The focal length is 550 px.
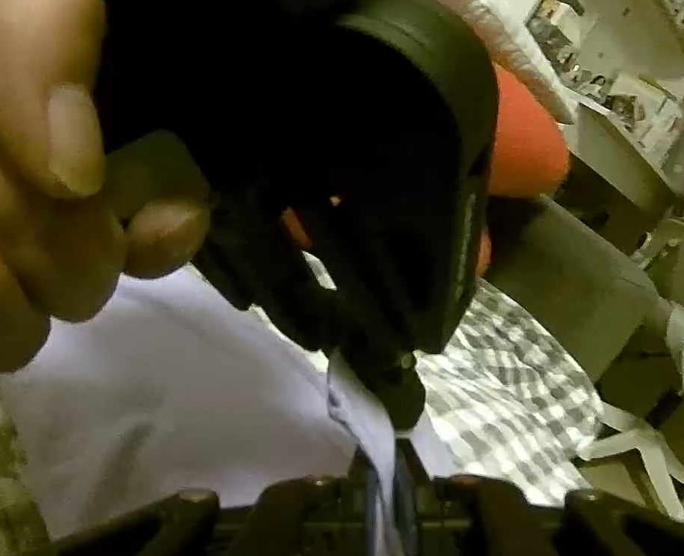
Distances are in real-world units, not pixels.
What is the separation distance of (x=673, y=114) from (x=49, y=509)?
207.2cm

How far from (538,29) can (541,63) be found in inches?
31.04

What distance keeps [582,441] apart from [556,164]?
29.1cm

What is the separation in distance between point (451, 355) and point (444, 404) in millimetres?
128

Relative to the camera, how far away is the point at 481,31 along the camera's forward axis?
0.528 metres

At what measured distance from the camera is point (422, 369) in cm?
39.5

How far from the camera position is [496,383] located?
0.466 m

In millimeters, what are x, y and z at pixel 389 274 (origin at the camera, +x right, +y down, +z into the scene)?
(11, -1, 131)

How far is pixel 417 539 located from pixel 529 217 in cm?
59.4

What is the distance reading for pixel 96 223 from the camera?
9.2 centimetres

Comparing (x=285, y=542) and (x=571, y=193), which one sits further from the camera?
(x=571, y=193)

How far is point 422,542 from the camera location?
87 mm

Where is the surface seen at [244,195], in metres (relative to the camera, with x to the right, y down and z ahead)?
(-0.023, -0.020, 0.130)

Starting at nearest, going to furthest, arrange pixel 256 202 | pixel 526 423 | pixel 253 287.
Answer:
pixel 256 202, pixel 253 287, pixel 526 423

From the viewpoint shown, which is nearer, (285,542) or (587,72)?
(285,542)

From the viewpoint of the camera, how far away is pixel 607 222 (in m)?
1.826

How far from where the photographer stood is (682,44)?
162.7 cm

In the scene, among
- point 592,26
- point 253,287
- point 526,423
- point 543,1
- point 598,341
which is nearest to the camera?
point 253,287

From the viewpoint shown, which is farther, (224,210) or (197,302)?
(197,302)

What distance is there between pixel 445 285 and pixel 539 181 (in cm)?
46.3

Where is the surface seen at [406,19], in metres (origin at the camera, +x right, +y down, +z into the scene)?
(0.010, -0.045, 0.090)

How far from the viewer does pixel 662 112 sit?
167.0 cm

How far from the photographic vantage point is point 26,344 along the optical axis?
0.093m
